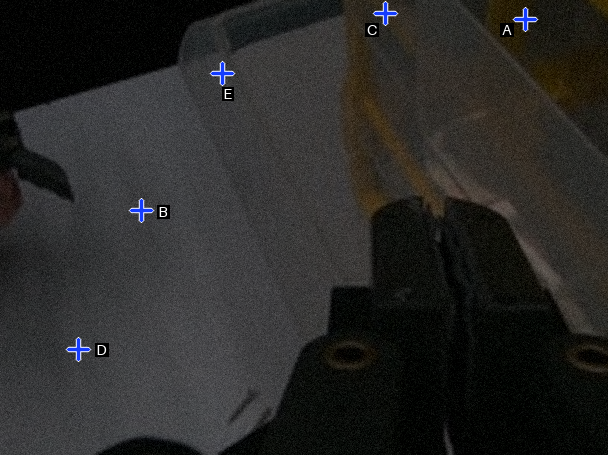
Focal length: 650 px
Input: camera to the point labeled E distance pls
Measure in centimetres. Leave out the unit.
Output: 17.9
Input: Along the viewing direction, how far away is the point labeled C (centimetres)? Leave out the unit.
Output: 20.6
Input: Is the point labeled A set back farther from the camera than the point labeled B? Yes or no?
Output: no
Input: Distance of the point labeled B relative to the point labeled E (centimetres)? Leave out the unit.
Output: 37.1
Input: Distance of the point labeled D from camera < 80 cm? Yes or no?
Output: yes
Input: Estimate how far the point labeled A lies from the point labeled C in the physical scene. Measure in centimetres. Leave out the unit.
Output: 6.2
